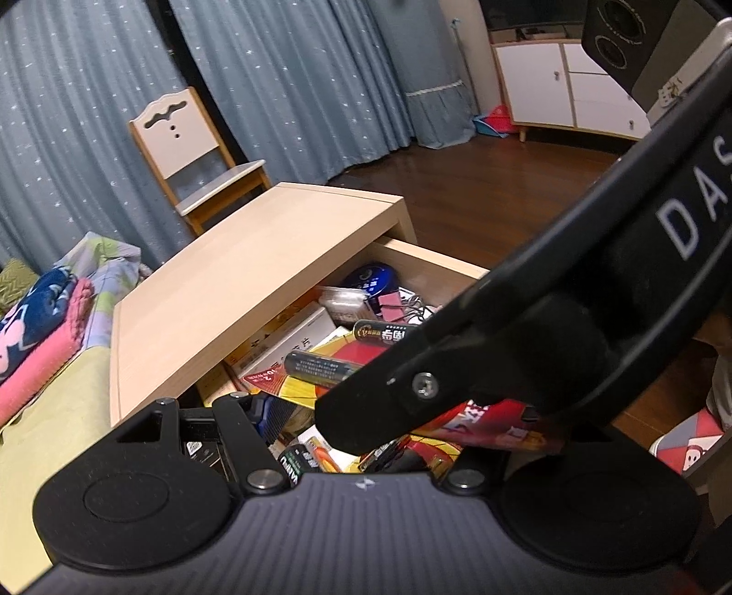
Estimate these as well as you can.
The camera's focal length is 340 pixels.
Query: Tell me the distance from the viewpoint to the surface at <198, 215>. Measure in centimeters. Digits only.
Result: 114.0
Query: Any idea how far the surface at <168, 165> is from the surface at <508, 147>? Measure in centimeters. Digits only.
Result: 163.1
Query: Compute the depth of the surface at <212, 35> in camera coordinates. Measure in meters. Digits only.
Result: 1.107
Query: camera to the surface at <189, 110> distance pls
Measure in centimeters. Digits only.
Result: 118.2
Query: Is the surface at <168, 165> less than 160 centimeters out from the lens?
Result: Yes
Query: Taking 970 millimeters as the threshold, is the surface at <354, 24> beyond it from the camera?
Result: Yes
